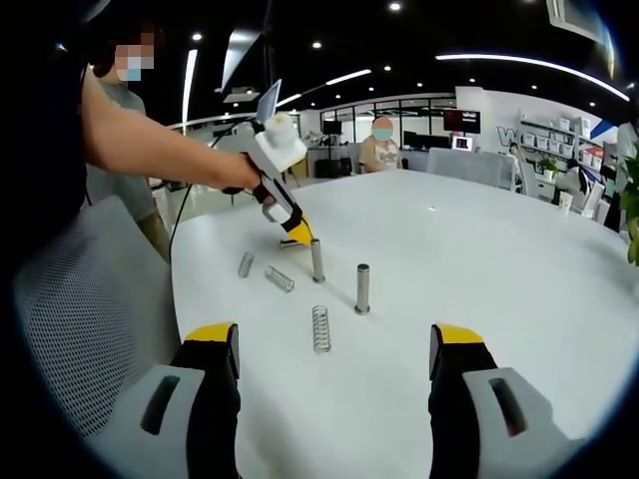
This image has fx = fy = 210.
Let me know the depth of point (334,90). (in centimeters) 491.5 centimeters
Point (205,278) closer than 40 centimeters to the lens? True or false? true
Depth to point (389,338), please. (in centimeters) 18.0 centimeters
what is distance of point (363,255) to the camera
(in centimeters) 32.6 centimeters
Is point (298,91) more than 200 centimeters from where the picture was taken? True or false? true
